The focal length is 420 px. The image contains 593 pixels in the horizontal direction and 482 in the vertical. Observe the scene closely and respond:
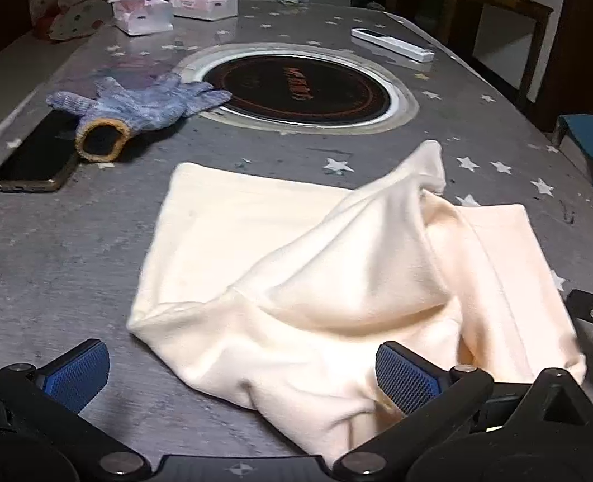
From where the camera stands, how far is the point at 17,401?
7.0 cm

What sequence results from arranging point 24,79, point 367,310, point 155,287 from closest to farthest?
point 367,310, point 155,287, point 24,79

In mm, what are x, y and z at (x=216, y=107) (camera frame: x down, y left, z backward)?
(-146, 85, -430)

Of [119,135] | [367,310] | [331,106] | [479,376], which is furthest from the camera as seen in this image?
[331,106]

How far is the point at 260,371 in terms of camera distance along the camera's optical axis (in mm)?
171

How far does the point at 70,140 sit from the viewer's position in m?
0.331

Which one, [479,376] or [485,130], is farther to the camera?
[485,130]

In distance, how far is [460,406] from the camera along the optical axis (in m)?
0.081

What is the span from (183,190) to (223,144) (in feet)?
0.319

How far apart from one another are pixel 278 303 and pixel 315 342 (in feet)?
0.087

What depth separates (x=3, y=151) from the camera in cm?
33.2

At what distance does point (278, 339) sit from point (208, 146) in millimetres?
223

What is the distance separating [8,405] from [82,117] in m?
0.367

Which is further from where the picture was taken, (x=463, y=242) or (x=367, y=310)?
(x=463, y=242)

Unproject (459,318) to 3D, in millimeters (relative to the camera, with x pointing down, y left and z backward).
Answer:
(38, -81, -193)

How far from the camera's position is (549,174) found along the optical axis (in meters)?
0.414

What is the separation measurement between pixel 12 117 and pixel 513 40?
291.9 centimetres

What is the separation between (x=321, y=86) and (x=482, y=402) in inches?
18.89

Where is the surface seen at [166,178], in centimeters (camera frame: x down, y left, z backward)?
(-5.0, 10.2, -31.7)

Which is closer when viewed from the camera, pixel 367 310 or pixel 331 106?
pixel 367 310

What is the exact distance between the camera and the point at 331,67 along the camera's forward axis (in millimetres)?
567

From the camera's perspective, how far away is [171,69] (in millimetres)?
506

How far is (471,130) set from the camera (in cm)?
46.0
